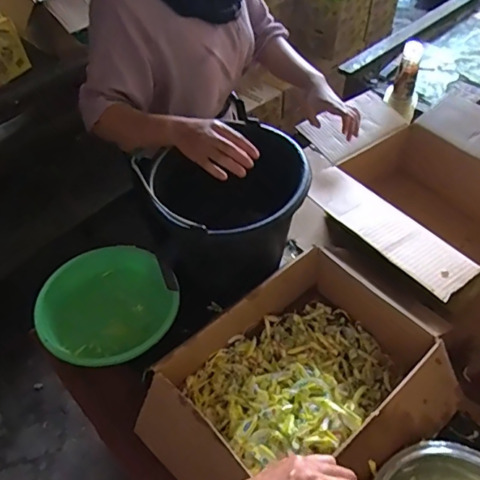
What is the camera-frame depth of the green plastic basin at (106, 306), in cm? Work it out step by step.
Opposite edges: (34, 306), (179, 306)
Physical span parallel to the image plane ~ 24.7 cm
Span in the image = 179 - 34 = 145 px
Focal length ~ 480 px
Distance = focal length * physical span / span in the image = 480 * 24.7 / 145 = 81.8 cm
